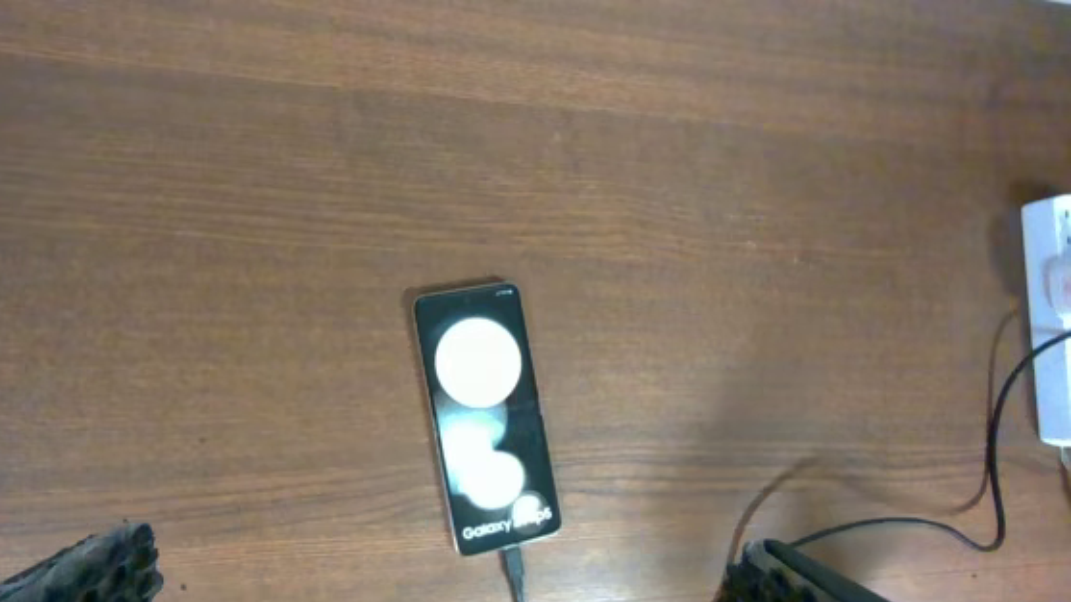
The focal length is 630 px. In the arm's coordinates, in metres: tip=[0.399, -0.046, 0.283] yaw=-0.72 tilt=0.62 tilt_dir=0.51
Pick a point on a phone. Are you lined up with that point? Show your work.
Phone: at (491, 451)
Spot straight below the gripper: (339, 459)
Offset right in the picture: about 0.094 m
Offset up in the picture: about 0.005 m
Picture right, in the arm's axes = (cos(yaw), sin(yaw)) = (cos(-0.72), sin(-0.72)) = (0.752, -0.659)
Picture up, in the arm's axes = (-sin(yaw), cos(yaw)) = (0.659, 0.752)
Move = offset right * picture right + offset up * picture up = 0.094 * (0.752, -0.659) + 0.005 * (0.659, 0.752) = (0.074, -0.058) m
Goal = tip + move = (0.399, -0.046) + (0.074, -0.058) = (0.473, -0.104) m
Length of the move = sqrt(0.074^2 + (-0.058)^2) = 0.094 m
Lined up (within 0.02 m)? 0.094 >= 0.02, so no
